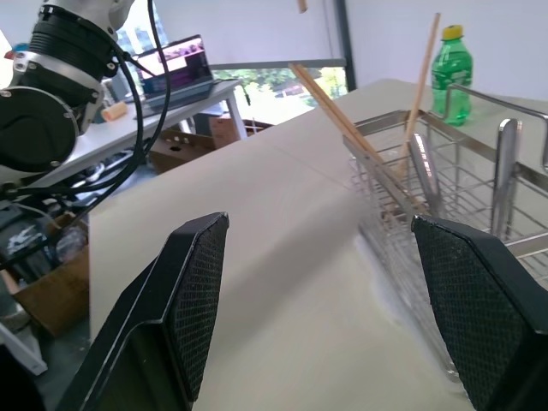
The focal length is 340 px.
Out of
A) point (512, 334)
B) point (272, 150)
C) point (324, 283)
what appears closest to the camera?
point (512, 334)

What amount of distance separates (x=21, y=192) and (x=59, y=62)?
10.2cm

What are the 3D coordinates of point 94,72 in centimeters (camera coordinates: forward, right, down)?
(27.4, -14.3, -10.8)

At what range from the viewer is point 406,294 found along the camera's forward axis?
1.063 ft

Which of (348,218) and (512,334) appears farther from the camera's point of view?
(348,218)

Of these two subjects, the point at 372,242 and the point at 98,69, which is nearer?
the point at 98,69

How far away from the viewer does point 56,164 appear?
25.0 centimetres

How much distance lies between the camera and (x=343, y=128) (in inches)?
11.81

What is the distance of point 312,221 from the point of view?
463mm

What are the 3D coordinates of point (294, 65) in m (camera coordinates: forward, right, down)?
(0.302, 0.023, -0.125)

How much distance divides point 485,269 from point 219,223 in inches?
2.53

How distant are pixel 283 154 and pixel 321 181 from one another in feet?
0.491

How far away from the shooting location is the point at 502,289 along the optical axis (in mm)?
62

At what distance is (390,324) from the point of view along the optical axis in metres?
0.308

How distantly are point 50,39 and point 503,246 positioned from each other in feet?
1.025

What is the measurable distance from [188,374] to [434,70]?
62.6cm

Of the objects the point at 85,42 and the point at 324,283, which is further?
the point at 324,283

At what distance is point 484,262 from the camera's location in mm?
68

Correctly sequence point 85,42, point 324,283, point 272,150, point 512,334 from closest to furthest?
point 512,334 < point 85,42 < point 324,283 < point 272,150

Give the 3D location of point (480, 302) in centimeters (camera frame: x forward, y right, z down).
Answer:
(6.7, 4.3, 2.0)

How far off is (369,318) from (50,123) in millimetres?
312

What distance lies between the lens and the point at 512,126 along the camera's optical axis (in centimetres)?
19.0

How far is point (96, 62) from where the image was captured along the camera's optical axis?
10.73 inches
